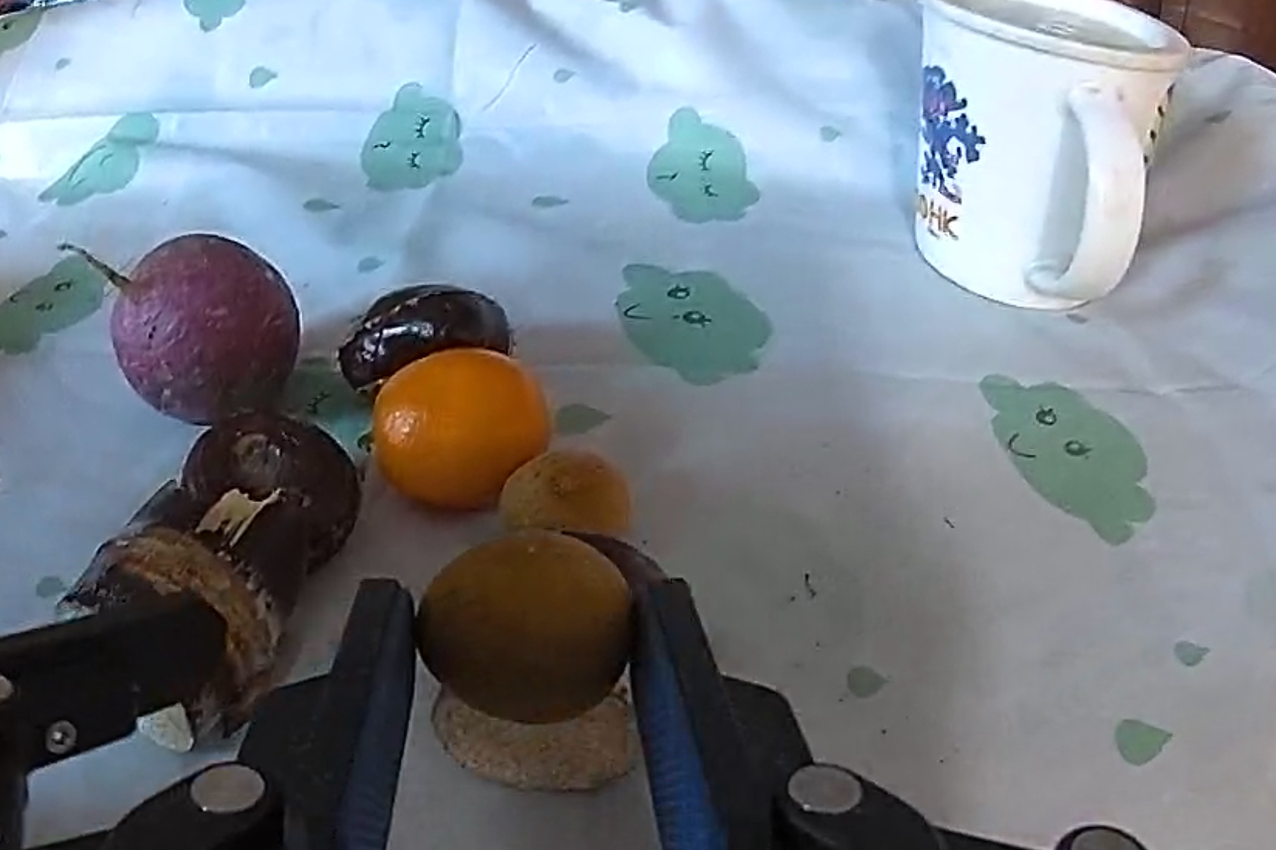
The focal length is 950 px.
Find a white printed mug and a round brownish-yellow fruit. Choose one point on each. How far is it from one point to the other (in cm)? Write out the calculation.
White printed mug: pixel (1049, 81), depth ≈ 24.0 cm
Round brownish-yellow fruit: pixel (524, 626), depth ≈ 11.3 cm
Difference across the image ≈ 19.4 cm
Depth difference = 24.0 − 11.3 = 12.7 cm
Total distance = √(difference across the image² + depth difference²) = √(19.4² + 12.7²) = 23.2 cm
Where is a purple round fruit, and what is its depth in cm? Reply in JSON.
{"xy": [206, 311], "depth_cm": 22.4}
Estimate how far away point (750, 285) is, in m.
0.299
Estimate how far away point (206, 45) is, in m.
0.427
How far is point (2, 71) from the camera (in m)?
0.437
